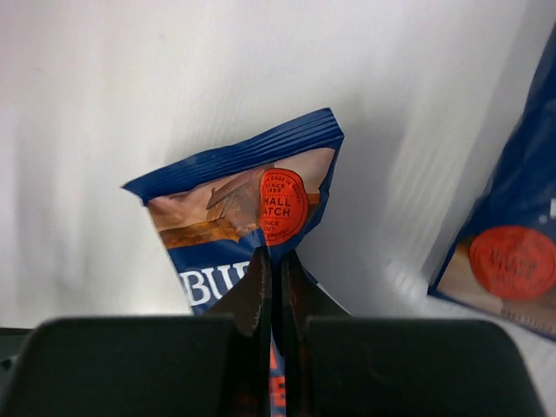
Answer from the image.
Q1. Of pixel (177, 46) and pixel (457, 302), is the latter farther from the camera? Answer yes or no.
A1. no

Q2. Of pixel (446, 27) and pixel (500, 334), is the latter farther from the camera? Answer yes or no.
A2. no

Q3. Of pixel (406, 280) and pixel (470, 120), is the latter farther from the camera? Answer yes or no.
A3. no

